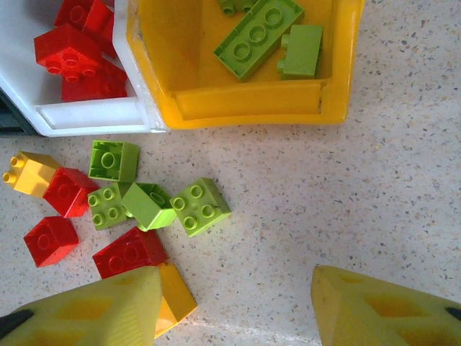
> Which direction, right or left, would the yellow-orange lego at [31, 173] travel in this view if relocated to the gripper's other side?
right
> With columns numbered from the right edge, is the column shift that would bring the yellow-orange lego at [31, 173] to the centre negative or positive?
negative
